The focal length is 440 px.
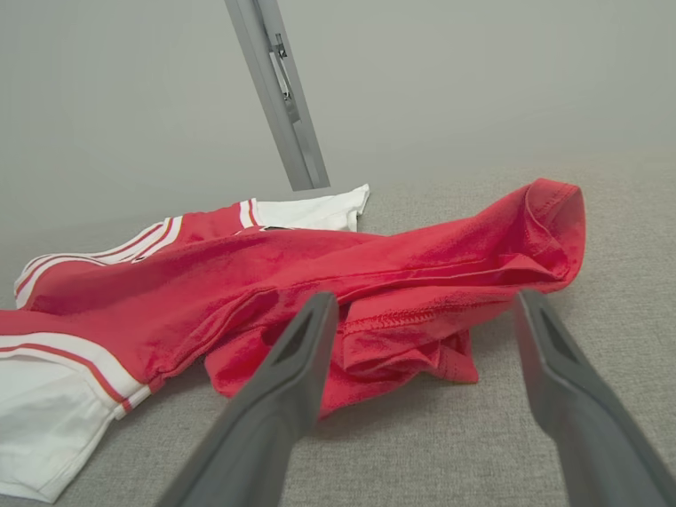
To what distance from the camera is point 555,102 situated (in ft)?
2.110

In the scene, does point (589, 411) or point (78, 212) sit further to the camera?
point (78, 212)

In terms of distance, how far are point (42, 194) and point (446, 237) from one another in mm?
987

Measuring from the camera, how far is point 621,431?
61mm

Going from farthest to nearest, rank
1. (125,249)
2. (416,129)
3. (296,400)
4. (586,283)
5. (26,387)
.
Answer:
(416,129) → (125,249) → (26,387) → (586,283) → (296,400)

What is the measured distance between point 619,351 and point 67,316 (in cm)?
33.4

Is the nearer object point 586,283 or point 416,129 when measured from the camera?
point 586,283

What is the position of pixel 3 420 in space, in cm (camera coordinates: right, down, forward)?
(-16.6, 8.4, 24.5)

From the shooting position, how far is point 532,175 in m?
0.387

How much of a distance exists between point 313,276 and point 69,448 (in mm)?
144

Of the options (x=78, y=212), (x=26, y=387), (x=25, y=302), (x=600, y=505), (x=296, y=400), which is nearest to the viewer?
(x=600, y=505)

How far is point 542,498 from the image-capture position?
0.152 m

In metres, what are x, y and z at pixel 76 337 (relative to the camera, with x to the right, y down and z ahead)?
(-0.154, 0.051, 0.291)

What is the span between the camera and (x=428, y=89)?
0.689m

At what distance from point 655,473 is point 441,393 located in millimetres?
151

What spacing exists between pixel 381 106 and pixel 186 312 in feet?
1.873

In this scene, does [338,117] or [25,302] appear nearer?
[25,302]

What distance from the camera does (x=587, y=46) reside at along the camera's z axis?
0.592 m

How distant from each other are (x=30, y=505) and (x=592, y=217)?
364 mm

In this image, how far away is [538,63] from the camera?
2.045 ft

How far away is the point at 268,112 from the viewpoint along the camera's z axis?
0.773 m

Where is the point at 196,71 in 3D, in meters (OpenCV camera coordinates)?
(-0.222, -0.291, 0.760)

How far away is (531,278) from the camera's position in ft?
0.626
